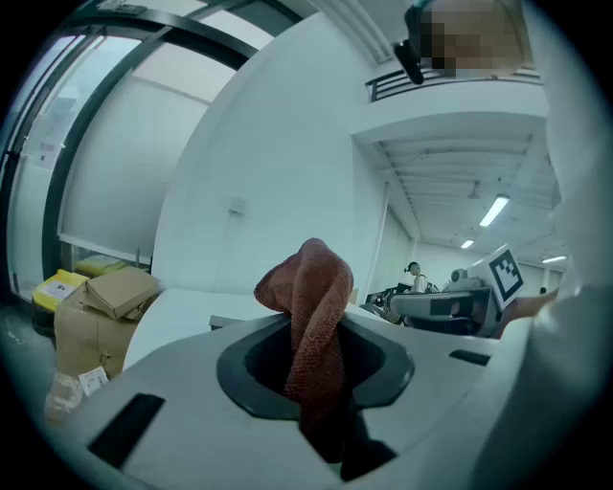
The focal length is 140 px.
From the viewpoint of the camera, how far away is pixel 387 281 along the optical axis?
3366mm

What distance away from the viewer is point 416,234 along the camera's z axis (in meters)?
3.907

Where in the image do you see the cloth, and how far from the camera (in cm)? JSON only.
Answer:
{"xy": [316, 296], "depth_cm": 8.9}

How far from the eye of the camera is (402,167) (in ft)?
5.909

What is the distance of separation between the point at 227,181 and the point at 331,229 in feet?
2.992

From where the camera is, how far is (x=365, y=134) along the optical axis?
1.222m

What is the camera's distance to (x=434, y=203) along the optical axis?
7.820 feet

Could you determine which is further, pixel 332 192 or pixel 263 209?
pixel 332 192

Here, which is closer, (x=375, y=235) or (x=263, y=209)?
(x=263, y=209)

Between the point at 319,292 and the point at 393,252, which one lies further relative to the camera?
the point at 393,252

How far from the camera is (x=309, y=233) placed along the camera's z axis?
1.122m

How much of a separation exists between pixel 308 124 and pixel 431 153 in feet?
5.047

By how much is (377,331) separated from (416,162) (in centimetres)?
239.1

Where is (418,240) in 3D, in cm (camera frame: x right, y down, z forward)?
(359.3, -6.4, 416.0)

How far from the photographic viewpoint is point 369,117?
3.346ft

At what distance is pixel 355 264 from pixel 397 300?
5.296 feet

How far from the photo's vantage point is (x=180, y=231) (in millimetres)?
555

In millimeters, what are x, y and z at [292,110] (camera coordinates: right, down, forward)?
(-129, -981, 844)
